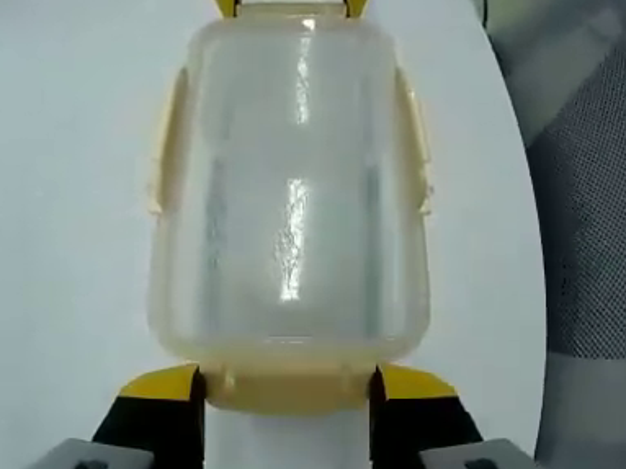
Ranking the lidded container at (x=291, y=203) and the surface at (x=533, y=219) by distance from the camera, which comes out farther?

surface at (x=533, y=219)

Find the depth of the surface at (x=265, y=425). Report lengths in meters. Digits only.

0.190

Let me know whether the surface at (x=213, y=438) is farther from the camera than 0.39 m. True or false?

false

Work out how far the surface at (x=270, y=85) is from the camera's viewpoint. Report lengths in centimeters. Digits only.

19.0

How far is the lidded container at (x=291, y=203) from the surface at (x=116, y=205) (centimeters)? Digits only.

13.6

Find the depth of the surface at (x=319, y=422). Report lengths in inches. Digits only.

7.6

